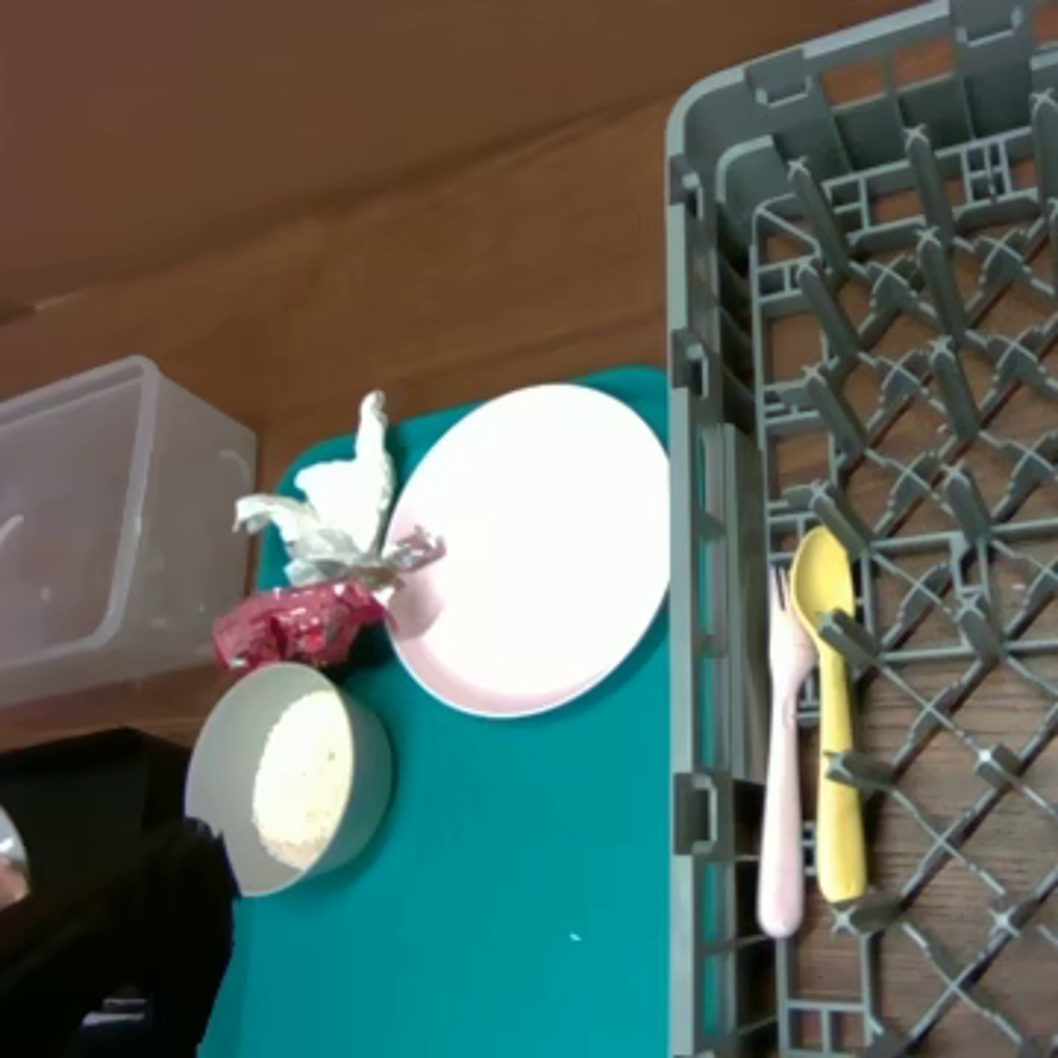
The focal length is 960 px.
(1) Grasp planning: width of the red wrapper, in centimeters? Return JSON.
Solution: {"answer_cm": 4.0}
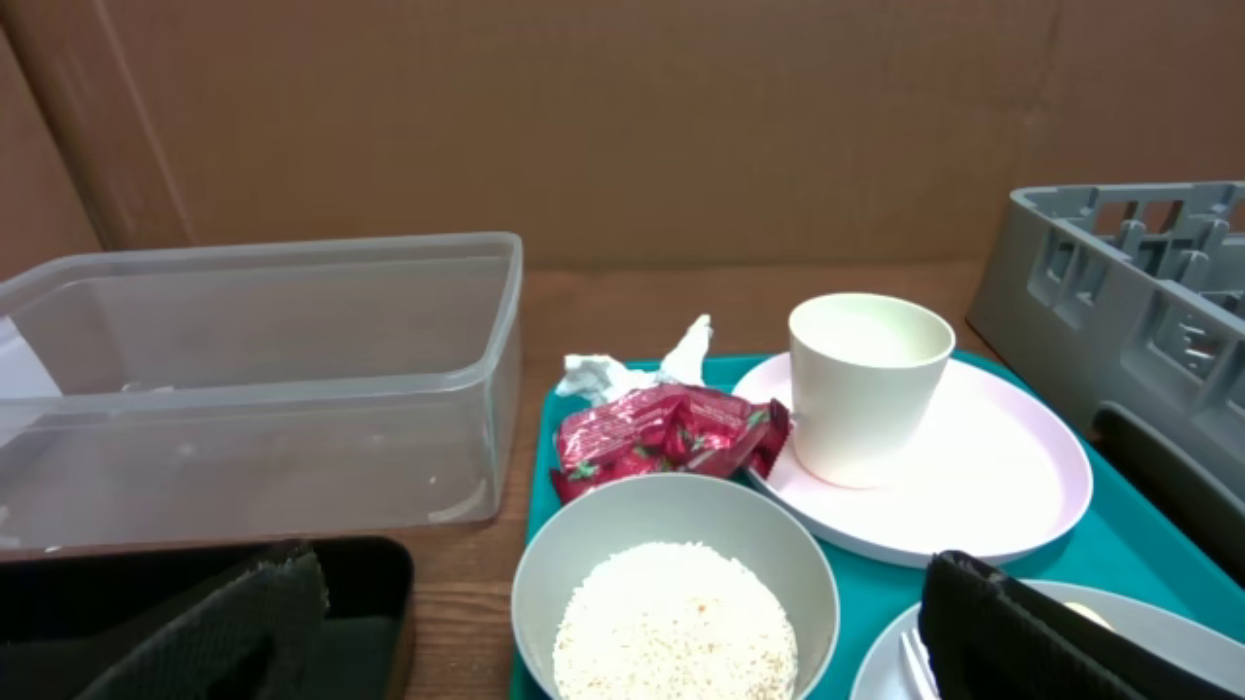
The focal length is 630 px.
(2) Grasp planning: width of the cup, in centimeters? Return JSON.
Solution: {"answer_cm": 6.5}
